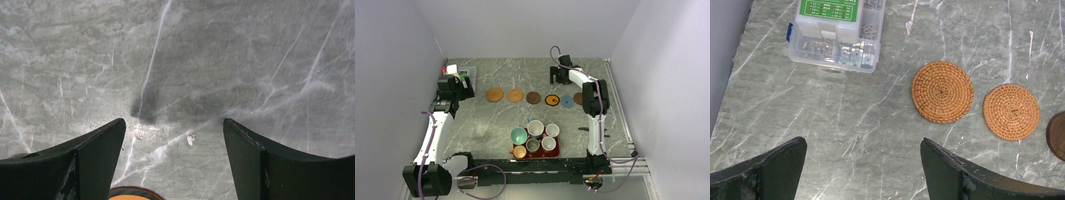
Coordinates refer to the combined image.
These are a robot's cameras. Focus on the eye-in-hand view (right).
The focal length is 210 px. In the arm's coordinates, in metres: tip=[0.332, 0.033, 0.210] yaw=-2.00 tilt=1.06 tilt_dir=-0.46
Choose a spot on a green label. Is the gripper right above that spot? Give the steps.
Green label: at (829, 8)
Where the gripper would land: (859, 147)
Error right in the picture ≈ -0.044 m
Error up in the picture ≈ 0.179 m
Picture right, in the arm's axes = (cos(yaw), sin(yaw)) = (cos(-2.00), sin(-2.00)) = (-0.416, -0.909)
Picture up, in the arm's axes = (-sin(yaw), cos(yaw)) = (0.909, -0.416)
Move = error right · picture right + error up · picture up = -0.044 · (-0.416, -0.909) + 0.179 · (0.909, -0.416) = (0.181, -0.034) m
Goal = tip + move = (0.332, 0.033) + (0.181, -0.034) = (0.513, -0.001) m
Length of the move = √(0.181² + (-0.034)²) = 0.184 m
Lined up (within 0.02 m)? 0.184 ≥ 0.02, so no
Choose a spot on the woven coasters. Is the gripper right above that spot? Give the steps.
Woven coasters: at (942, 91)
Where the gripper would land: (859, 147)
Error right in the picture ≈ 0.139 m
Error up in the picture ≈ 0.095 m
Picture right, in the arm's axes = (cos(yaw), sin(yaw)) = (cos(-2.00), sin(-2.00)) = (-0.416, -0.909)
Picture up, in the arm's axes = (-sin(yaw), cos(yaw)) = (0.909, -0.416)
Move = error right · picture right + error up · picture up = 0.139 · (-0.416, -0.909) + 0.095 · (0.909, -0.416) = (0.029, -0.166) m
Goal = tip + move = (0.332, 0.033) + (0.029, -0.166) = (0.361, -0.133) m
Length of the move = √(0.029² + (-0.166)²) = 0.169 m
Lined up (within 0.02 m)? 0.169 ≥ 0.02, so no
